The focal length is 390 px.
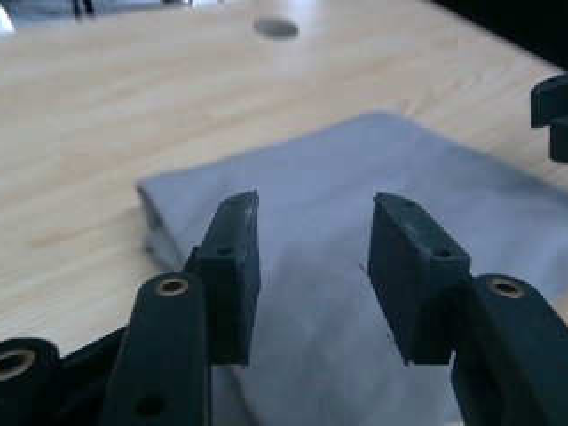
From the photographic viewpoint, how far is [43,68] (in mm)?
311

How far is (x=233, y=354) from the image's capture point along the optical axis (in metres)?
0.080

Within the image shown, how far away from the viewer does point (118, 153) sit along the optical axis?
0.257 meters

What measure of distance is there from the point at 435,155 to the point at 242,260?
25.1 cm

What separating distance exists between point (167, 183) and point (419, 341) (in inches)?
6.90

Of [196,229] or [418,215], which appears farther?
[196,229]

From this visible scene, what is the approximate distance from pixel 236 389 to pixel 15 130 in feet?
0.759

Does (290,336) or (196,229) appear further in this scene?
(196,229)

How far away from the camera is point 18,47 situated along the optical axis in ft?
1.075

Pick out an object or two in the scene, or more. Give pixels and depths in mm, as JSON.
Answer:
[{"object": "folded grey cloth", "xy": [437, 194], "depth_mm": 256}]

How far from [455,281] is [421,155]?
23.3 centimetres

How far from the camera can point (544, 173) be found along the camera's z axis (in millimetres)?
303

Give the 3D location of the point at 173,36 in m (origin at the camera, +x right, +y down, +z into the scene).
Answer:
(-0.108, -0.171, 0.372)

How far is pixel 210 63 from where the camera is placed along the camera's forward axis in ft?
1.141

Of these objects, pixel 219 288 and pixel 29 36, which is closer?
pixel 219 288

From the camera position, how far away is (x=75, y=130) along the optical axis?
0.873 ft

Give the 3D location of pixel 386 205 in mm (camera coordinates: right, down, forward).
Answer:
(26, -2, 98)

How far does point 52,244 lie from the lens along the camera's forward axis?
8.08 inches
